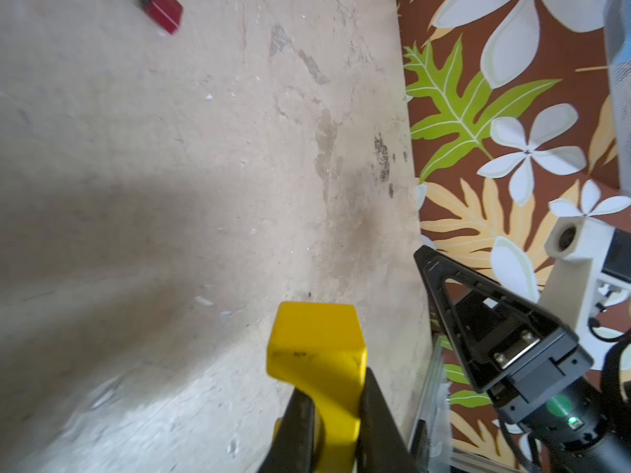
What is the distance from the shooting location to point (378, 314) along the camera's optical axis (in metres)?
0.298

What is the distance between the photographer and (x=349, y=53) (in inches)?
10.27

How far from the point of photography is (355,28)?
0.277m

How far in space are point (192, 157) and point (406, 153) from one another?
1.210 ft

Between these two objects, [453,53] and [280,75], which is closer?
[280,75]

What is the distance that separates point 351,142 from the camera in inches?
10.22

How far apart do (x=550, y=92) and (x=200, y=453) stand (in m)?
0.577

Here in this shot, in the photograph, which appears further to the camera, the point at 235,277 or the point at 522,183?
the point at 522,183

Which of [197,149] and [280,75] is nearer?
[197,149]

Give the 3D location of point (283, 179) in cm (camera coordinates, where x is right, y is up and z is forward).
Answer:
(-2.0, 3.5, 17.5)

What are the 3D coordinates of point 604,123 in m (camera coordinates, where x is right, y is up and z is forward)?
(0.426, 0.156, 0.358)

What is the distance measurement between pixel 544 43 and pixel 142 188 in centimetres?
55.8

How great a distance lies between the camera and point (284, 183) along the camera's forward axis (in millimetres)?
176

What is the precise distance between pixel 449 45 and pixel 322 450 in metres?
0.577

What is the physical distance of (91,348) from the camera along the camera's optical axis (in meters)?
0.095

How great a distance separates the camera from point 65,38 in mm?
92

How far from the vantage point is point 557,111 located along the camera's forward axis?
1.265ft

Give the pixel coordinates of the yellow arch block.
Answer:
[317,347]
